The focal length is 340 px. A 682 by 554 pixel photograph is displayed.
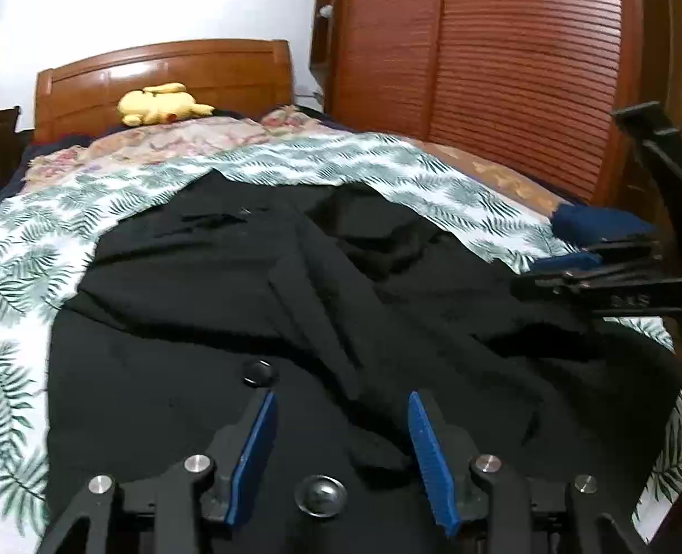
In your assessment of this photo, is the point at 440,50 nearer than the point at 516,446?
No

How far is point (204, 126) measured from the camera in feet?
4.311

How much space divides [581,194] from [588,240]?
40.3cm

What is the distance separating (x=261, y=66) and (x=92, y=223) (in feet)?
5.377

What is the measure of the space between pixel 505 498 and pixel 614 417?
0.678 ft

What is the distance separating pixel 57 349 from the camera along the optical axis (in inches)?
8.00

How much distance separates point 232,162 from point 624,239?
0.851 m

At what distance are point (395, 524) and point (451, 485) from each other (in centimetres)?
9.0

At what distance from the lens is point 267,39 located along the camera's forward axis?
1653mm

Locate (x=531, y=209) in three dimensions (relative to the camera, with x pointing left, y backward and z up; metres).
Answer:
(-0.375, -0.595, 0.141)

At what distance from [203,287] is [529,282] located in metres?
0.267

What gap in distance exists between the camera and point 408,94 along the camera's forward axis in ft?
3.896

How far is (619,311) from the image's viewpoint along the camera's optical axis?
0.125m

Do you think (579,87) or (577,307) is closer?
(577,307)

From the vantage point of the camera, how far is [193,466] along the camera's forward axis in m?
0.066

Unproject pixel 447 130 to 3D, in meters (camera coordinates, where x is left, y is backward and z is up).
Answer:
(-0.364, -1.070, 0.515)

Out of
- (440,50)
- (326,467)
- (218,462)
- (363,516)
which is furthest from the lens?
(440,50)

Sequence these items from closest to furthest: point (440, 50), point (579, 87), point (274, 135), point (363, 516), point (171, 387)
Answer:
point (363, 516)
point (171, 387)
point (579, 87)
point (440, 50)
point (274, 135)

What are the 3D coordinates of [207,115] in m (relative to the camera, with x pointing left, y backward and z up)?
(0.644, -1.451, 0.799)

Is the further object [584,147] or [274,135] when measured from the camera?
[274,135]

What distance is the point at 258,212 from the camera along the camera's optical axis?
474 millimetres

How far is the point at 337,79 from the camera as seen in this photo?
157.2 cm

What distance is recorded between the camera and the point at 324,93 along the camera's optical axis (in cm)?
165.1
